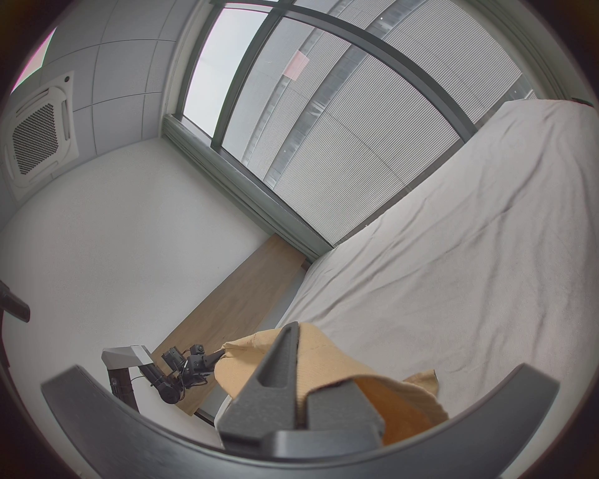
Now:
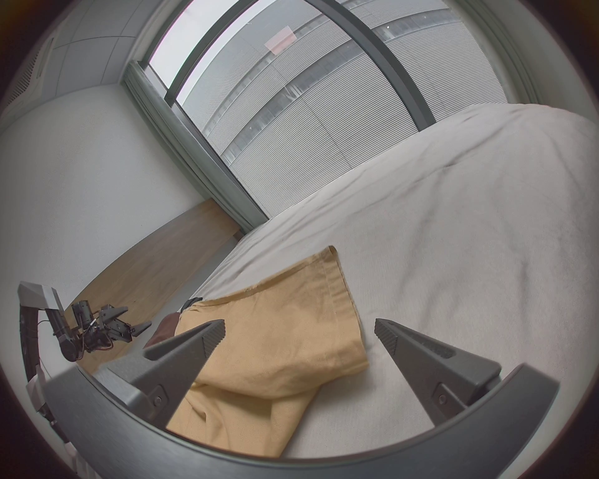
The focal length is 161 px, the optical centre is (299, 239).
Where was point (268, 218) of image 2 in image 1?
[331, 246]
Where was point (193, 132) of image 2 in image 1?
[247, 175]
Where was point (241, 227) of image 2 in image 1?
[307, 257]
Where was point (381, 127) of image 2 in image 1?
[426, 143]
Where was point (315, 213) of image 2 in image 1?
[391, 251]
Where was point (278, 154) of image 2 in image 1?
[333, 186]
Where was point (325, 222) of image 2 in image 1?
[406, 264]
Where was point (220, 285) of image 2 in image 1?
[309, 320]
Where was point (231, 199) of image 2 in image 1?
[295, 233]
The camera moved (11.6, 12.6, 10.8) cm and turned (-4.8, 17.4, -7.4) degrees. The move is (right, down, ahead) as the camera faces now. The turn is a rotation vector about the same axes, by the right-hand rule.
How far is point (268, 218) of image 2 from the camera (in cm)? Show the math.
Same point in image 1: (331, 246)
Lens distortion: small
Without the rotation = (331, 246) rotated by (4.8, -17.4, 7.4) degrees = (281, 233)
Disparity in y = 233 - 218 = 15 px
Pixels from centre = 233 - 239 = -6 px
Depth = (focal length * move down - pixels from centre * move ahead) / disparity = (161 * 12.6 - (-6) * 10.8) / 15 = (2028.6 - (-64.8)) / 15 = 2093.4 / 15 = 139.6 cm
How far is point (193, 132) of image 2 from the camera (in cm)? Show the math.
Same point in image 1: (247, 175)
Lens distortion: too large to triangulate
Depth ≈ 111.5 cm
